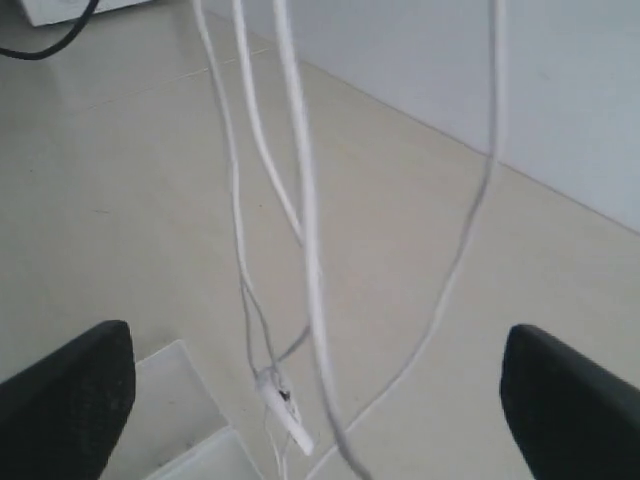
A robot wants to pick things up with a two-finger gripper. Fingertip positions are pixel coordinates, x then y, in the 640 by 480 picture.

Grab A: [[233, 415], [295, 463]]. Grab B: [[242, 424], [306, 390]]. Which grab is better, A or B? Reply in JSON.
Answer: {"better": "B", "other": "slips"}

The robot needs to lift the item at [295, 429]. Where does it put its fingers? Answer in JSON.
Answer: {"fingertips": [[258, 430], [307, 409]]}

